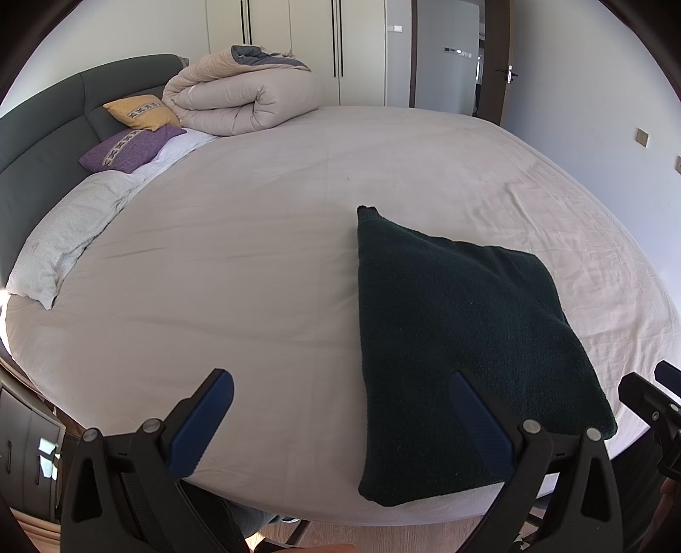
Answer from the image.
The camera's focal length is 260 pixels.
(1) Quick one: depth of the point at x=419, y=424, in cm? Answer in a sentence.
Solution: The range from the camera to the point at x=419, y=424 is 14.8cm.
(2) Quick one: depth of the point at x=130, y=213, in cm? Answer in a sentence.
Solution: The range from the camera to the point at x=130, y=213 is 49.5cm.
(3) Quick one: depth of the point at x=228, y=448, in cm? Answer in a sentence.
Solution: The range from the camera to the point at x=228, y=448 is 17.1cm.
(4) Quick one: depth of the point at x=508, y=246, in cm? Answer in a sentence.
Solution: The range from the camera to the point at x=508, y=246 is 32.7cm.
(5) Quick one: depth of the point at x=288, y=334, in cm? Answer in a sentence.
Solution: The range from the camera to the point at x=288, y=334 is 24.5cm.
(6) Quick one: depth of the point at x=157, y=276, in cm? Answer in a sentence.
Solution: The range from the camera to the point at x=157, y=276 is 31.7cm.
